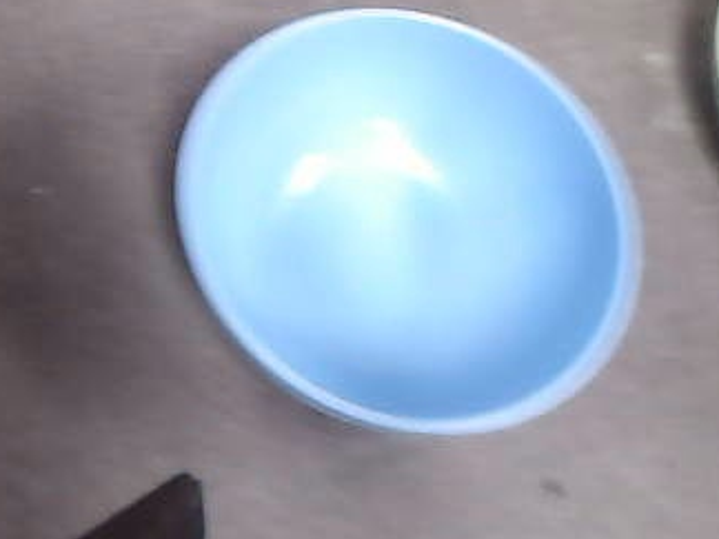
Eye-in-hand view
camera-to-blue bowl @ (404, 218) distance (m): 0.35
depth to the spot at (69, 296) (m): 0.32
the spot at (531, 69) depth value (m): 0.33
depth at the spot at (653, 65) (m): 0.41
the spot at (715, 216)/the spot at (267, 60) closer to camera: spot at (267, 60)
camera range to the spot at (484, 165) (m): 0.35
